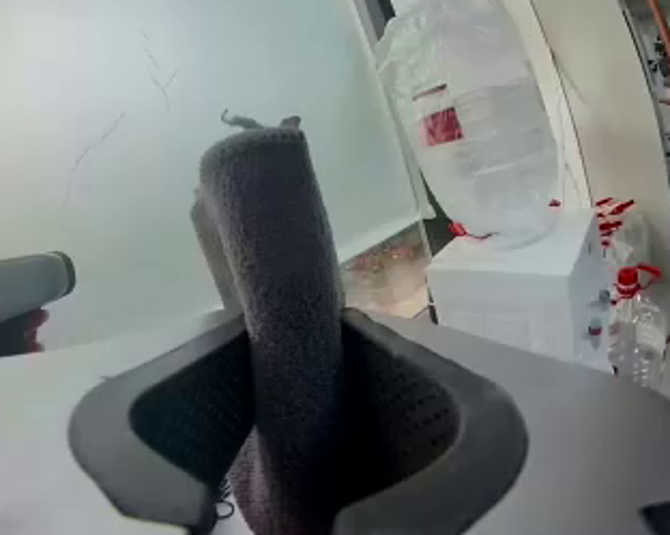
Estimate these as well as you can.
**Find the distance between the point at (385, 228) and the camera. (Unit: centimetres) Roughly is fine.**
119 cm

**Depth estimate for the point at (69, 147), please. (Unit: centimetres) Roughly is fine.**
59 cm

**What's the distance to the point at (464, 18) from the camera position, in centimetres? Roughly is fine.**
42 cm

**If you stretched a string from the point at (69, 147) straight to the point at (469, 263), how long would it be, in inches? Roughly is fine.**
36 in

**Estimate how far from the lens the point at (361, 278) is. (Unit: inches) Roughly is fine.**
51 in

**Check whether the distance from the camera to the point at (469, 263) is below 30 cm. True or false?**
false

